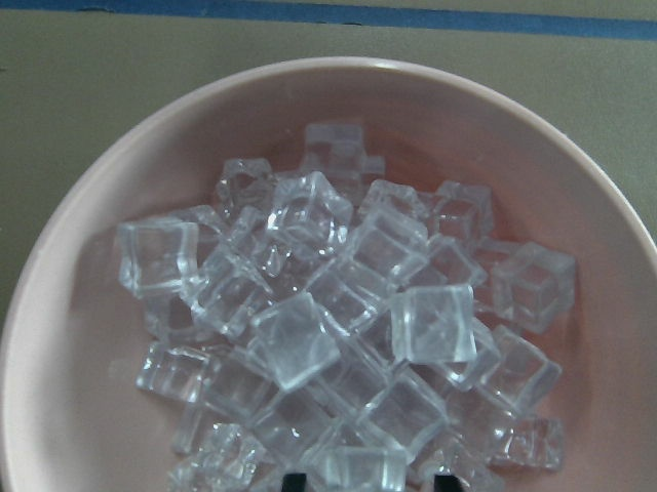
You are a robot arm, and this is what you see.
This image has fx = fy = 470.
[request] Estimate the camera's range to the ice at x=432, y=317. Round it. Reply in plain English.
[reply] The ice at x=432, y=317 sits about 15 centimeters away.
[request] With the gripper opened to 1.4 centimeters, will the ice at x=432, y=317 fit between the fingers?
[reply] No
